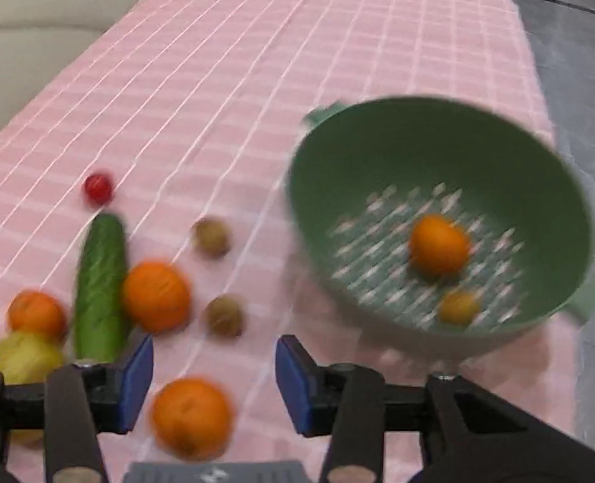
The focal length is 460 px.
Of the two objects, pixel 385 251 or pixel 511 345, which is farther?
pixel 385 251

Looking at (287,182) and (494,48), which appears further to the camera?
(494,48)

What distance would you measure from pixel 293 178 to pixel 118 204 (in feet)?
0.61

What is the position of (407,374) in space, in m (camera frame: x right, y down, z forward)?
(0.072, 0.084, 0.286)

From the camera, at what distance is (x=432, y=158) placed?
1.190 ft

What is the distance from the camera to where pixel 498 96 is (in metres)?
0.48

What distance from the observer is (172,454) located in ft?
0.83

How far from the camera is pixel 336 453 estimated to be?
0.07 meters

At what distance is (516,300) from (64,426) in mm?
308

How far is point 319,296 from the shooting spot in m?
0.33

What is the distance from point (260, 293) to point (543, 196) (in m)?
0.22

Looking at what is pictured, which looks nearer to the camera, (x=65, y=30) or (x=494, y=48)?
(x=494, y=48)

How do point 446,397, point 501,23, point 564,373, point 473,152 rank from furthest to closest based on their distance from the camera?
point 501,23
point 473,152
point 564,373
point 446,397

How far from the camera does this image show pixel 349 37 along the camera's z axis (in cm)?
57.7

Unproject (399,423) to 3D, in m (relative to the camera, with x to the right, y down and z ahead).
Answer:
(0.023, 0.038, 0.093)

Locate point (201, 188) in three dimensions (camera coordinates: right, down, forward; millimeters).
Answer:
(-83, -46, 399)

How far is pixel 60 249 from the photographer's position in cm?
35.9

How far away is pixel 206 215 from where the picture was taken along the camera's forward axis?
378 mm

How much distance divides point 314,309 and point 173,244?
124 millimetres

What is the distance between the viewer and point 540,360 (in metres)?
0.29

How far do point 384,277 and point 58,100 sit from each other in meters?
0.46

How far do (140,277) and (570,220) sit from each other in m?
0.29

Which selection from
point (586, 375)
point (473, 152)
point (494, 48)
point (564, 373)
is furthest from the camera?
point (586, 375)
